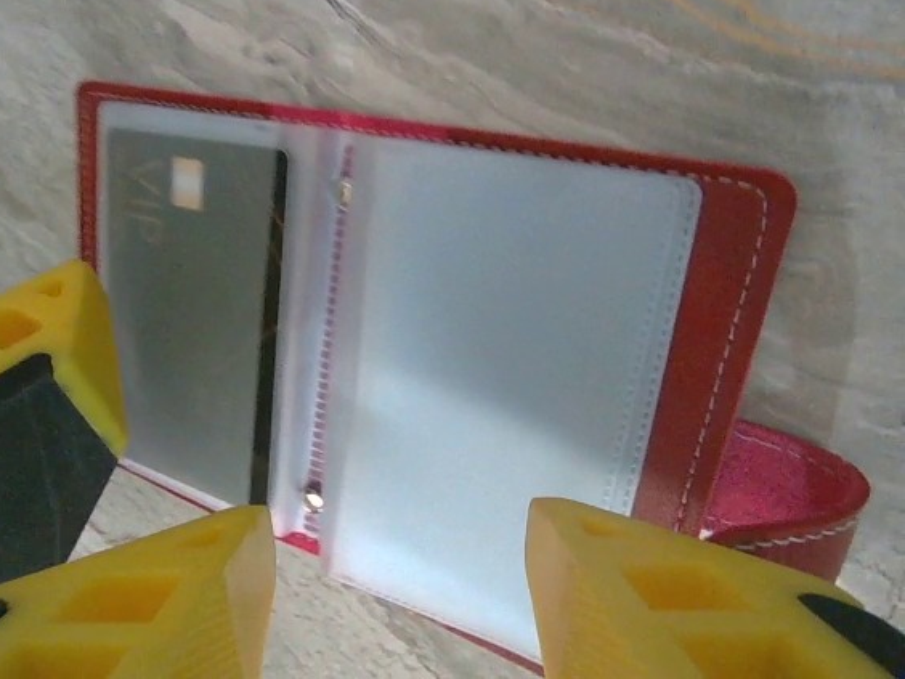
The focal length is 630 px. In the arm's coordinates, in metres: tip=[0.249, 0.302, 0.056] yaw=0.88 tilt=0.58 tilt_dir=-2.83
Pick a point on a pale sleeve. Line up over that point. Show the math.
Pale sleeve: pixel (520, 374)
Where the gripper would land: (493, 441)
Error right in the image ≈ 0.006 m
Error up in the image ≈ 0.015 m
Image right, in the arm's axes = (cos(yaw), sin(yaw)) = (cos(0.88), sin(0.88)) = (0.637, 0.771)
Image up, in the arm's axes = (-sin(yaw), cos(yaw)) = (-0.771, 0.637)
Move = error right · image right + error up · image up = 0.006 · (0.637, 0.771) + 0.015 · (-0.771, 0.637) = (-0.008, 0.014) m
New position = tip + move = (0.249, 0.302) + (-0.008, 0.014) = (0.241, 0.316) m
Length of the move = √((-0.008)² + 0.014²) = 0.016 m
Lined up before the move (within 0.02 m)? 0.016 < 0.02, so yes
